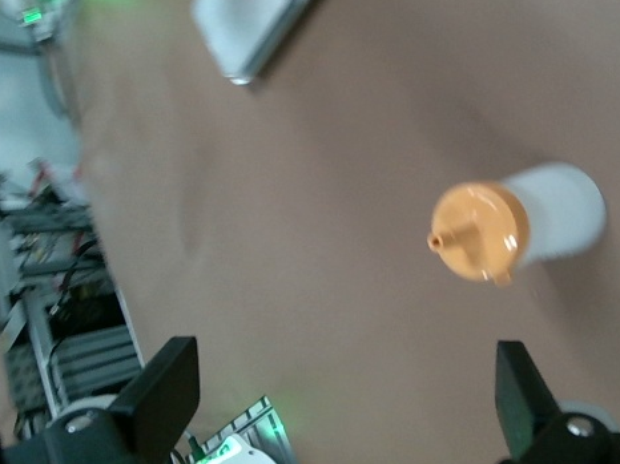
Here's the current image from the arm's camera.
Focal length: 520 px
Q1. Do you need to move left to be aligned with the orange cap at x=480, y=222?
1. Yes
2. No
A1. 2

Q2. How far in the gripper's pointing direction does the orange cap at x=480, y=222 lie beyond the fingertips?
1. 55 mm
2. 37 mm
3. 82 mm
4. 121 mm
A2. 4

